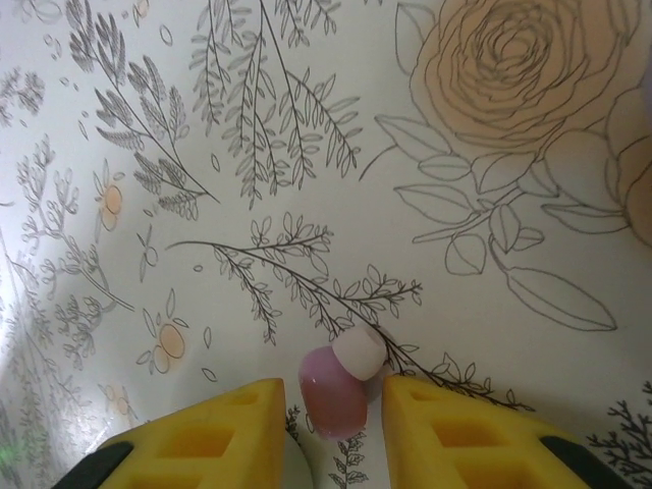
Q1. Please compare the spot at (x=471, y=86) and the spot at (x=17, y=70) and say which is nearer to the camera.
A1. The spot at (x=471, y=86).

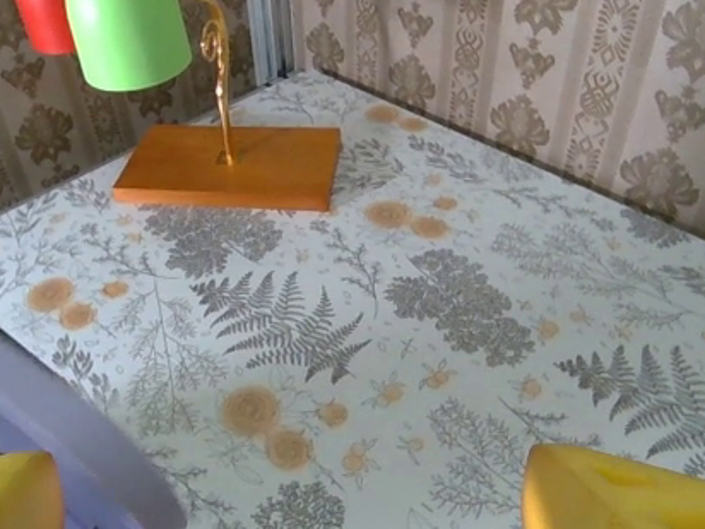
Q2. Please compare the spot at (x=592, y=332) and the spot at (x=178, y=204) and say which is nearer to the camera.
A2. The spot at (x=592, y=332).

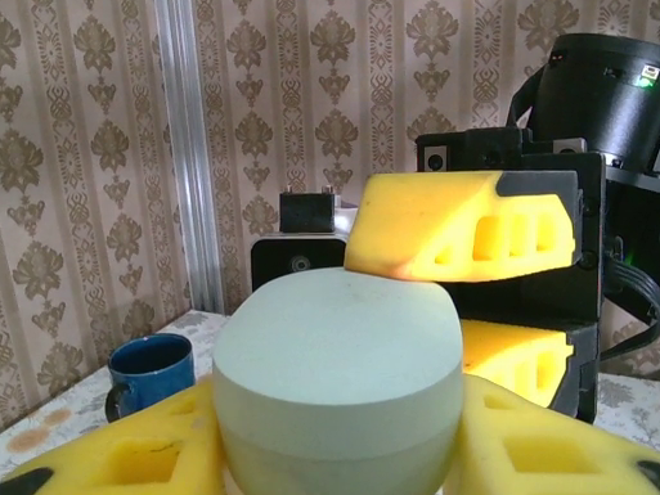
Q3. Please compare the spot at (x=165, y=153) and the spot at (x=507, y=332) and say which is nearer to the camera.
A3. The spot at (x=507, y=332).

